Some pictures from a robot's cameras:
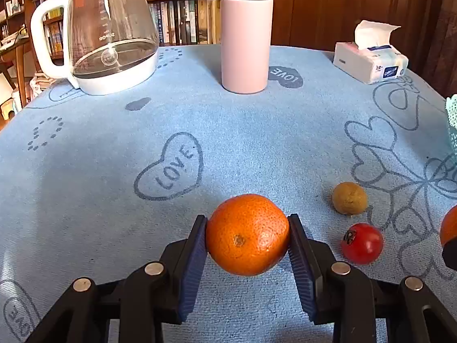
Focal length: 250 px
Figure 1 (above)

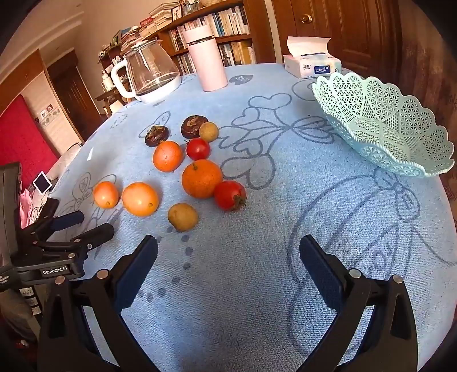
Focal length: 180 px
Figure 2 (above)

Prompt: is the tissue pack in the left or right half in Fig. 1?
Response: right

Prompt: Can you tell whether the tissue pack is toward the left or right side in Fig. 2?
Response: right

